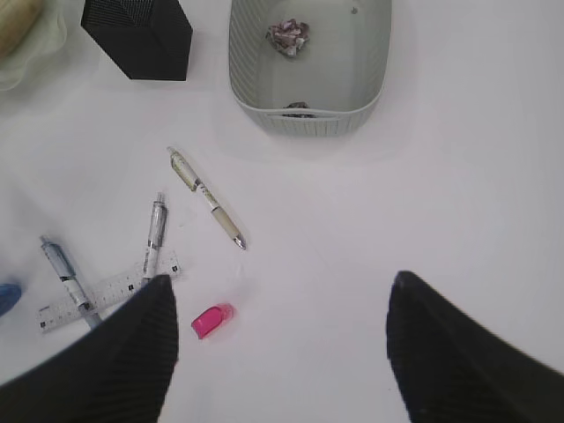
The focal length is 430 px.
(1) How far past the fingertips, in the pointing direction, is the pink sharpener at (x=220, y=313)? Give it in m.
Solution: Around 0.235 metres forward.
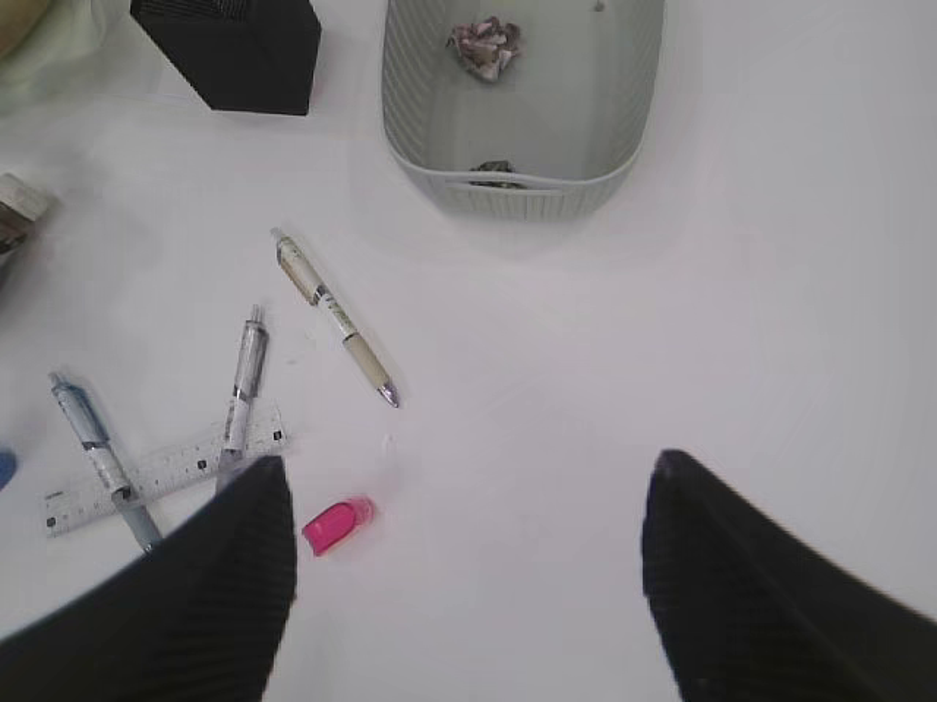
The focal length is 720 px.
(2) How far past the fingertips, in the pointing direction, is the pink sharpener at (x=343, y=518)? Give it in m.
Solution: Around 0.230 metres forward.
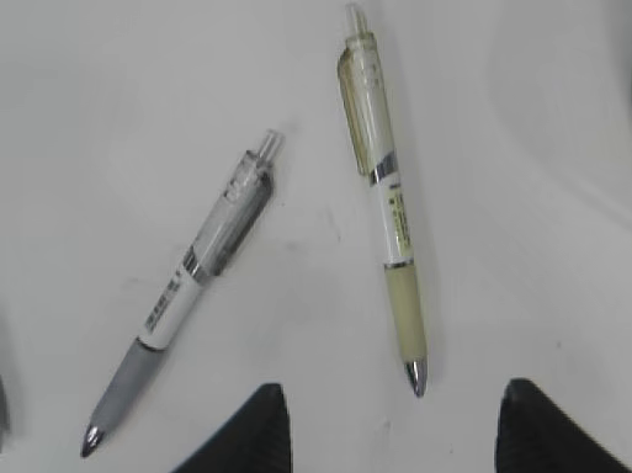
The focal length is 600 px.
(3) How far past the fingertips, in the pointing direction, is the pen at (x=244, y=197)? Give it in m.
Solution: Around 0.119 metres forward.
